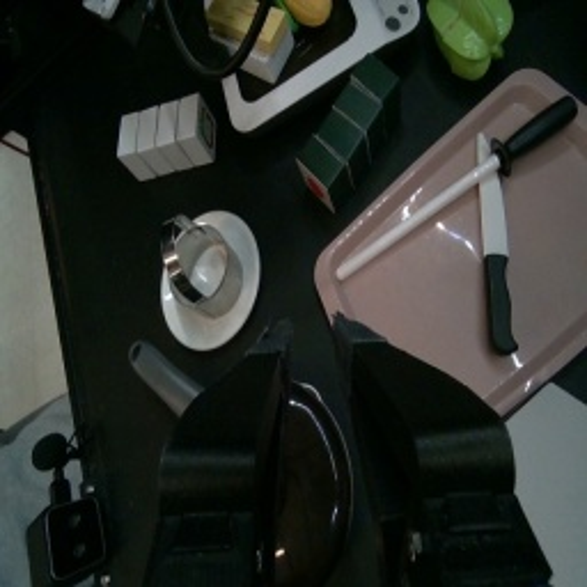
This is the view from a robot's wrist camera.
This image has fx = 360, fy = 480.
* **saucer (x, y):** (209,333)
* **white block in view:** yes
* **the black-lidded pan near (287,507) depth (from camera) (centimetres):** 27
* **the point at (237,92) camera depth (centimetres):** 34
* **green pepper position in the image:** (471,30)
